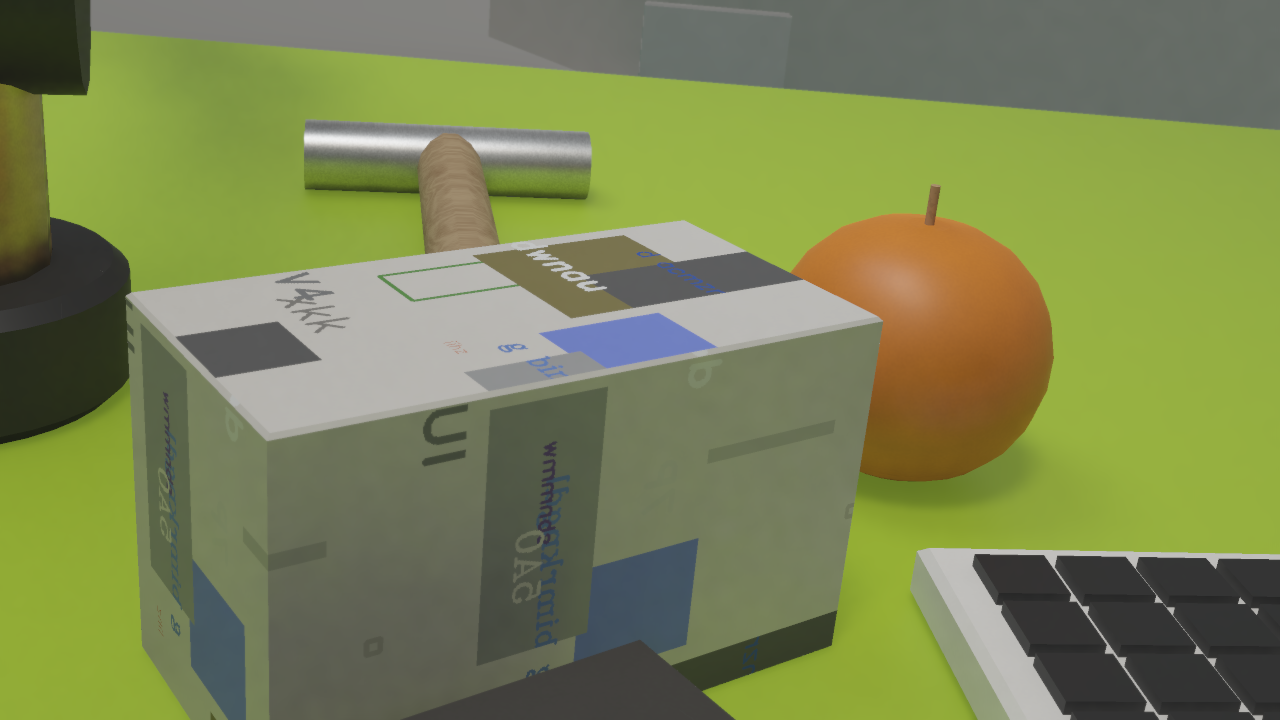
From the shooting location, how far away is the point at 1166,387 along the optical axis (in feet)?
1.57

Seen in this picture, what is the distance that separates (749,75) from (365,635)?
2814 mm

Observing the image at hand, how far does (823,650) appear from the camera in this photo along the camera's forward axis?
0.32 meters

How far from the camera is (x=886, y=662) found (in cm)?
32.0

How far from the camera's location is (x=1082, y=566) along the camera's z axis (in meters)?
0.33

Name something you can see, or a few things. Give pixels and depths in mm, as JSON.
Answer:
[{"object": "box", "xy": [490, 470], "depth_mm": 251}]

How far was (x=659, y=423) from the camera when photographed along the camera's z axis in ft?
0.89

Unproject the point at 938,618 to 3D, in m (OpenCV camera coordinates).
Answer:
(0.064, 0.055, 0.325)

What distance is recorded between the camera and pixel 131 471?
36.9 centimetres

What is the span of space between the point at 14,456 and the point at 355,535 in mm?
169

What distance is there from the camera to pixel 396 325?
26.9 cm

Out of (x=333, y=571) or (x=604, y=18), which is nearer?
(x=333, y=571)

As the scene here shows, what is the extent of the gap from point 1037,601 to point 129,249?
1.093 ft

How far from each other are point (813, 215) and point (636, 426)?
1.198ft

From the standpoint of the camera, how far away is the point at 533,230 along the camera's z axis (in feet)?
1.86

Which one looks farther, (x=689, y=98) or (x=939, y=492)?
(x=689, y=98)

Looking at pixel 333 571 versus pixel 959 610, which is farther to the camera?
pixel 959 610

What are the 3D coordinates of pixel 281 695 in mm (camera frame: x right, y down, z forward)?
(-57, 54, 243)
